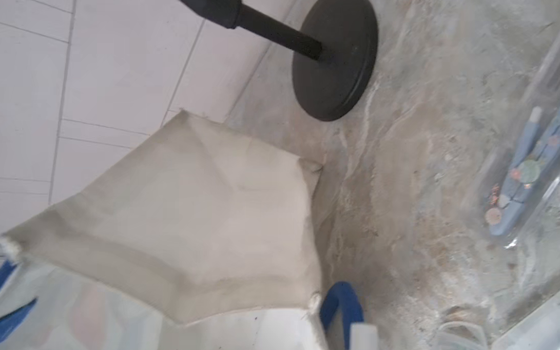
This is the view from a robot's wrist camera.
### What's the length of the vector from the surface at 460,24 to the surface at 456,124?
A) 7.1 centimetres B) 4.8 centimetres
A

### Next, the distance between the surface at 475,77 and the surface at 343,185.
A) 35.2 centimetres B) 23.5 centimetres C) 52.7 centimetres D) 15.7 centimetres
D

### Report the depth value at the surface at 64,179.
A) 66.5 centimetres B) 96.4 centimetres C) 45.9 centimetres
A

